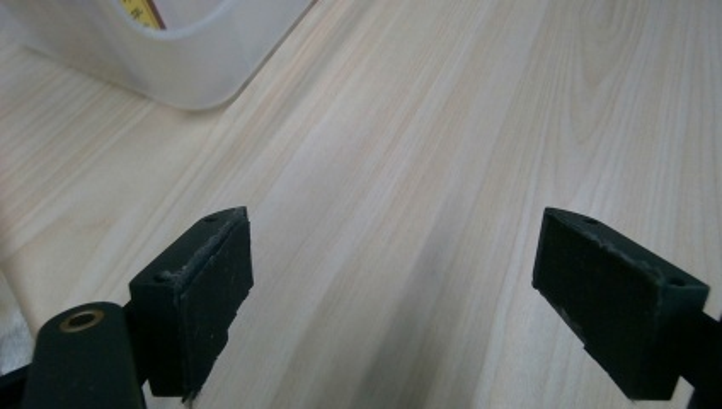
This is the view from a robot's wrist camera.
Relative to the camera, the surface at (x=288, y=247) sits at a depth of 15 cm.
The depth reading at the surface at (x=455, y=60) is 20 cm.
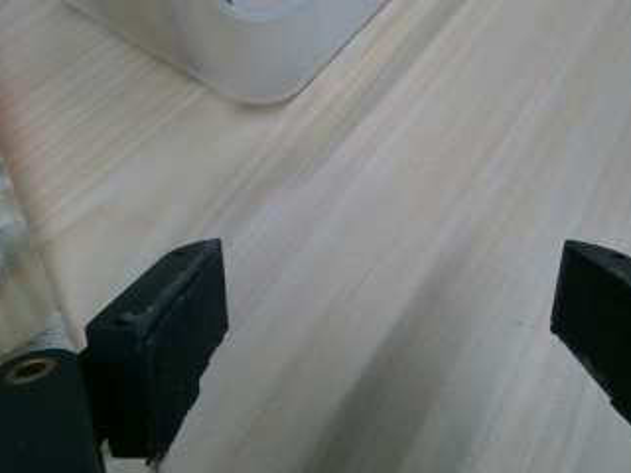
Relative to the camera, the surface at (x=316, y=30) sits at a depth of 15 cm.
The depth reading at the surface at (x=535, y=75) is 19 cm.
